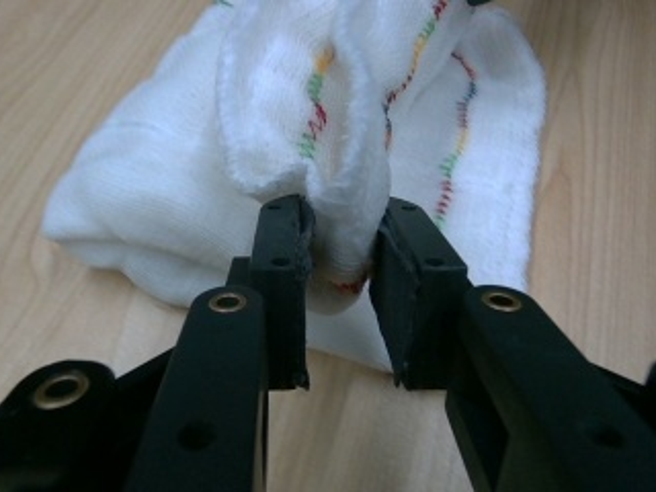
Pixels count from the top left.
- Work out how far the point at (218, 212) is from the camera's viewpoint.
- The depth is 11.6 cm.
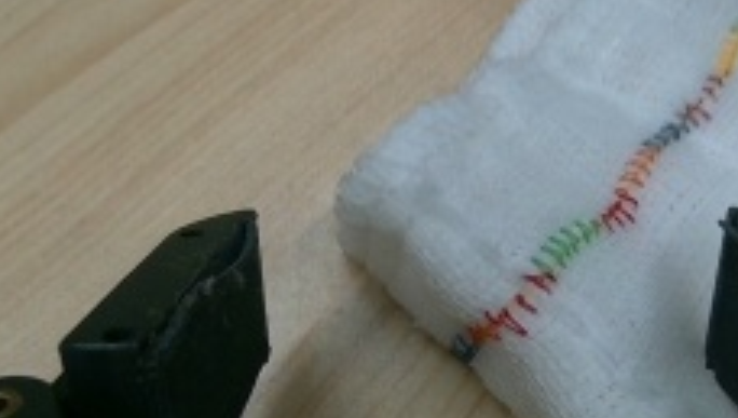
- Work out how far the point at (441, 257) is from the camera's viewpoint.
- The depth is 9.0 cm.
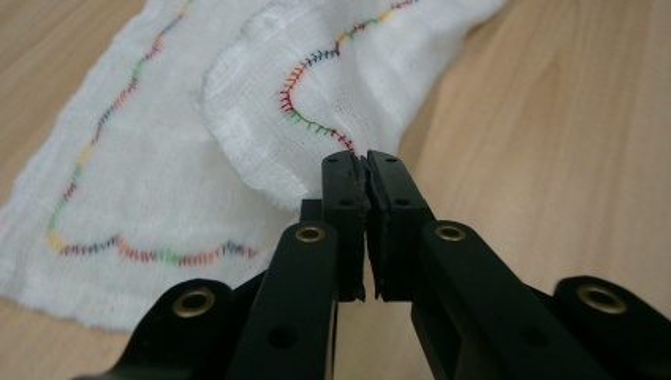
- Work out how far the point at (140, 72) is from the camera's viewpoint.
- The depth is 19.7 cm.
